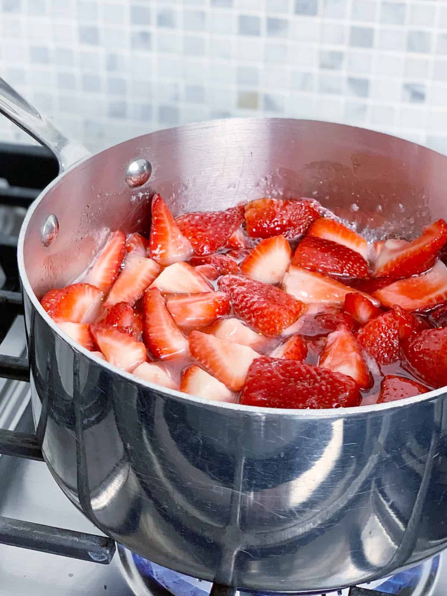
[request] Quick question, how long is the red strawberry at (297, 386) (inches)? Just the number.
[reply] 1.6
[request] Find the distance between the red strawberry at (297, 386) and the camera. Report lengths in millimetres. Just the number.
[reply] 395
